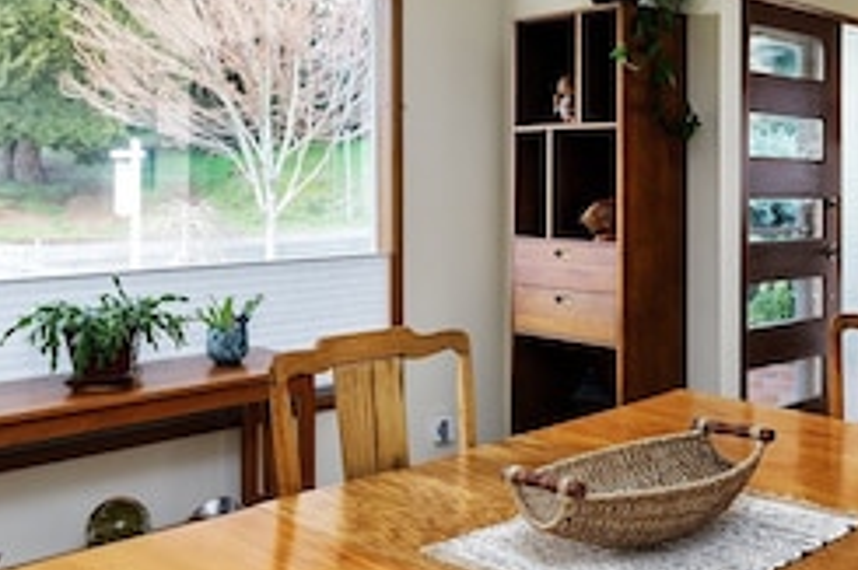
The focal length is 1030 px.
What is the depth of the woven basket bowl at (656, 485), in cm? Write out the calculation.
Edges: (514, 502), (775, 437)
True span ~ 36.9 cm
Apparent span = sqrt((775 - 514)**2 + (502 - 437)**2) = 269 px
Depth = focal length * true span / apparent span = 1030 * 36.9 / 269 = 141.3 cm
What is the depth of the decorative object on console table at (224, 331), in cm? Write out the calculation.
Edges: (229, 295), (229, 367)
True span ~ 22.4 cm
Apparent span = 367 - 295 = 72 px
Depth = focal length * true span / apparent span = 1030 * 22.4 / 72 = 320.4 cm
